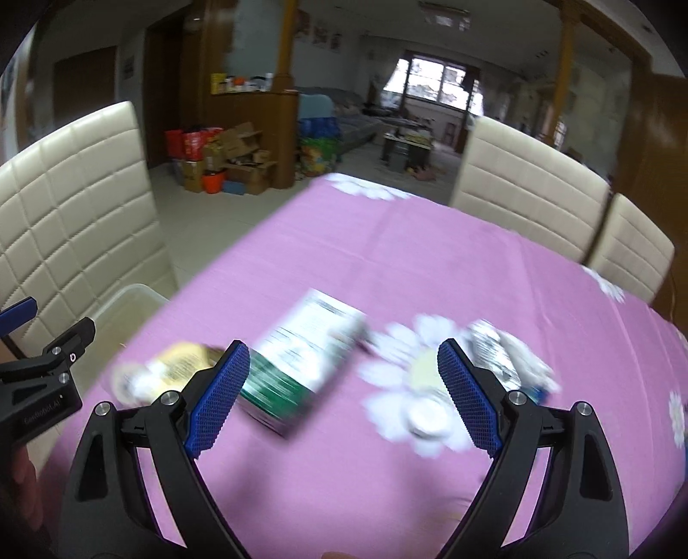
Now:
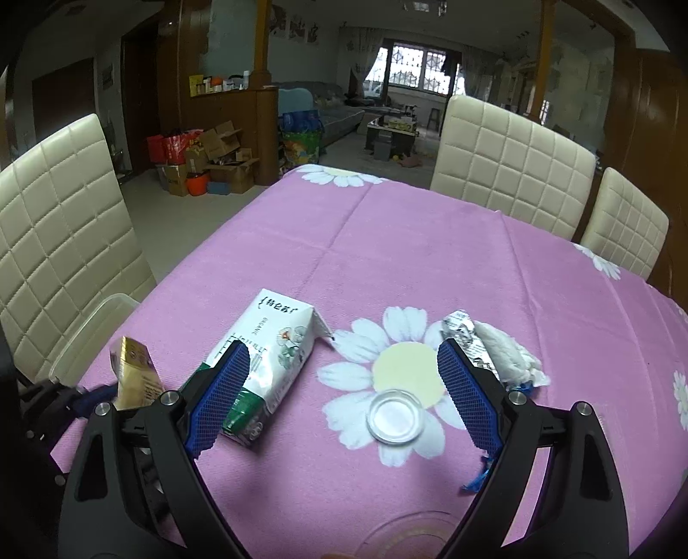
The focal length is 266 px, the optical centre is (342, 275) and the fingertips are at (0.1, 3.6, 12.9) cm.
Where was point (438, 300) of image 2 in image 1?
[464, 312]
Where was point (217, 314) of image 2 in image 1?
[264, 311]
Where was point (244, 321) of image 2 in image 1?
[294, 319]
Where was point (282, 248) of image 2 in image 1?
[321, 254]
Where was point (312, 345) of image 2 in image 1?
[353, 344]
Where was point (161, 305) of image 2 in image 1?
[205, 300]
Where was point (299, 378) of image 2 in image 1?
[339, 374]
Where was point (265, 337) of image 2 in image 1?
[315, 334]
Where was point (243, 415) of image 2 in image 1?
[293, 404]
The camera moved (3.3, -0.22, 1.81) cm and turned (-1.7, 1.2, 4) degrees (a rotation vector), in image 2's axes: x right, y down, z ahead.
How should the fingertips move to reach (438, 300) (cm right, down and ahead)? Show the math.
Same point in image 1: (464, 312)
Lens distortion: too large to triangulate
Depth by eye ~ 24.5 cm
Right of the camera ~ 9.2 cm
Down from the camera ~ 2.4 cm
From the fingertips = (right, down, depth) - fingertips = (9.2, 2.4, 24.5) - (0.1, 3.6, 12.9) = (9.1, -1.2, 11.6) cm
Would closing now pinch that exact spot? no
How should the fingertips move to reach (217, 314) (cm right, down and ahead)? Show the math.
Same point in image 1: (264, 311)
Lens distortion: too large to triangulate
Depth by eye ~ 21.2 cm
Right of the camera ~ -10.9 cm
Down from the camera ~ 3.4 cm
From the fingertips = (right, down, depth) - fingertips = (-10.9, 3.4, 21.2) - (0.1, 3.6, 12.9) = (-11.0, -0.2, 8.3) cm
Would closing now pinch that exact spot? no
